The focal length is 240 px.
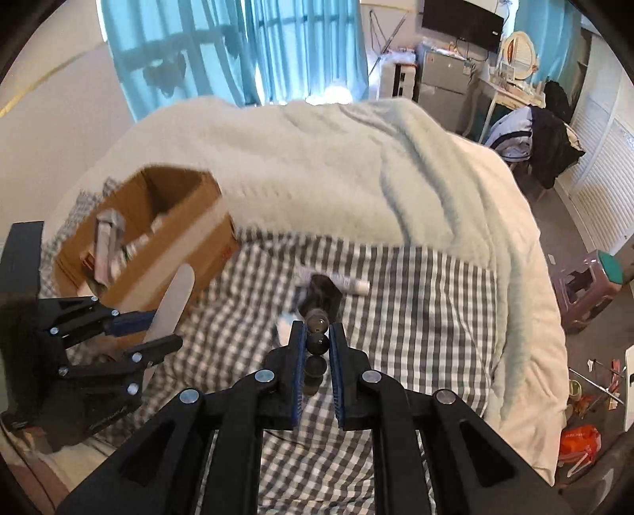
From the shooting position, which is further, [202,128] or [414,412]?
[202,128]

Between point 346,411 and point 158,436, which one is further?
point 346,411

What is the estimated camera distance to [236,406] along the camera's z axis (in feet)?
0.198

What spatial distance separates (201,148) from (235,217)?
225mm

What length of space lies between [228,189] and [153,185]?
0.473ft

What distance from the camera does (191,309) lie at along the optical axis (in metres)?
0.322

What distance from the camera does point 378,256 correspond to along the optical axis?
37.6cm

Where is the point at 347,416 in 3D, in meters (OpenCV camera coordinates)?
(0.010, 0.046, 0.063)

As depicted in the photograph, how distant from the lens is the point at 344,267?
0.364m

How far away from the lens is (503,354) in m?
0.303

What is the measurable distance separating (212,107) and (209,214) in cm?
47.9

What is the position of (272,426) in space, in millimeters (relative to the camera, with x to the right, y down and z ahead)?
(-13, 52, 64)

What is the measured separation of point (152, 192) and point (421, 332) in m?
0.506

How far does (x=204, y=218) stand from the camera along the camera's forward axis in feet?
0.980

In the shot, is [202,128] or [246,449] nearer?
[246,449]

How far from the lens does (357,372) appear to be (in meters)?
0.080

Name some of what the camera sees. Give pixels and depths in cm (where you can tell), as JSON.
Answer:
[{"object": "checked cloth", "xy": [416, 301], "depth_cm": 33.7}, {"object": "bed", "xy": [396, 177]}, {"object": "white tube", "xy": [352, 285], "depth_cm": 33.6}]

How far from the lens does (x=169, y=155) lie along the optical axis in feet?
1.348
